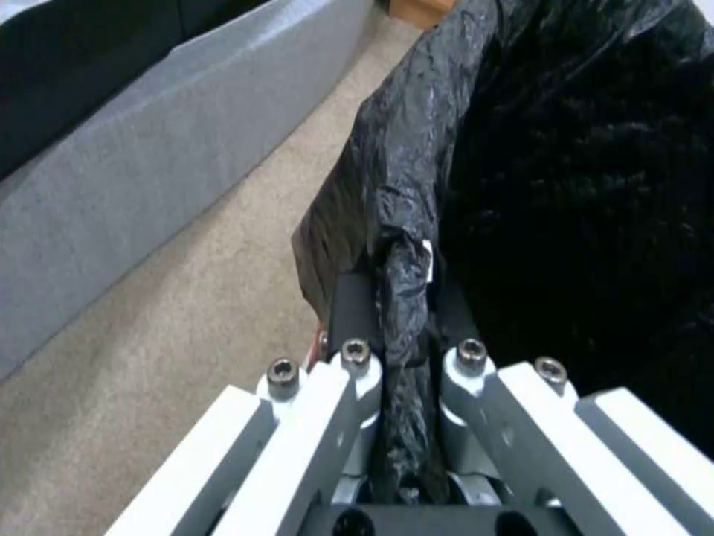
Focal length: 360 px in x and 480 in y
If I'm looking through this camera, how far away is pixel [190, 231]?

Approx. 21.0 in.

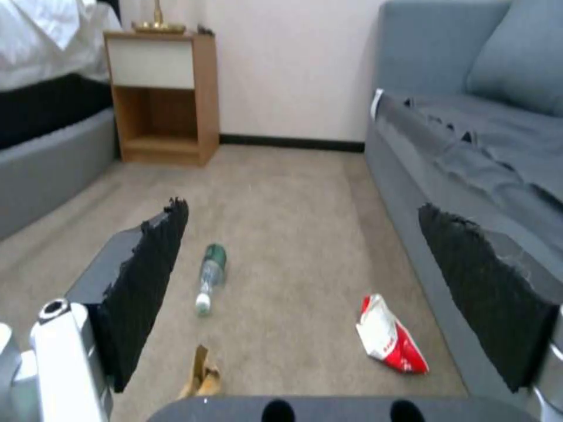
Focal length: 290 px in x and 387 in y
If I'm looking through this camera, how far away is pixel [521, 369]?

Approx. 3.1 in.

